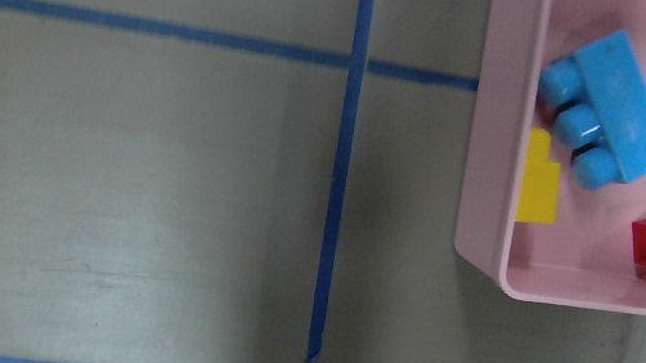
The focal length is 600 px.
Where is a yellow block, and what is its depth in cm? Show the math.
Pixel: (543, 173)
Edge pixels: (535, 221), (548, 132)
Apparent span = √((548 - 535)² + (221 - 132)²) = 90 px
Actual span ≈ 5.5 cm
Depth = focal length × actual span / apparent span = 600 × 5.5 / 90 = 36.7 cm
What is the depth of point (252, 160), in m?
0.404
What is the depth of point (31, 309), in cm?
40.4
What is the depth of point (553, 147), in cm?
41.8
